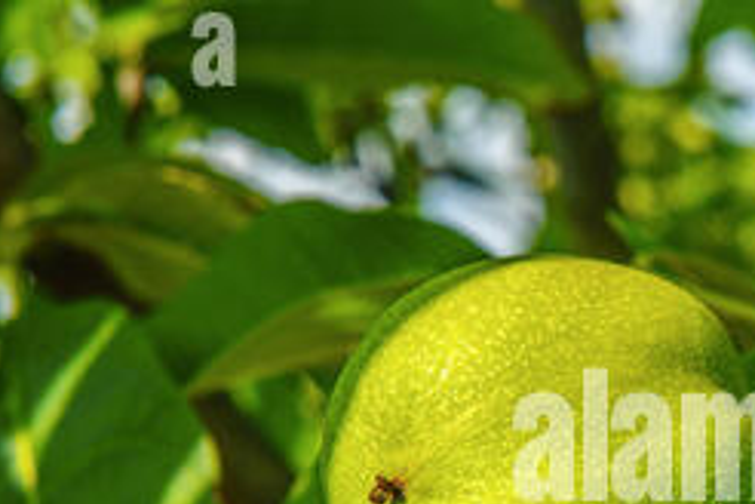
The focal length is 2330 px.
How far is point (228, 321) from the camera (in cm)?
27.8
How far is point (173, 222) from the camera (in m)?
0.33
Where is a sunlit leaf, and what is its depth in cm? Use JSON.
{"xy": [296, 290], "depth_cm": 27.4}
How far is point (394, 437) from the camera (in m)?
0.22
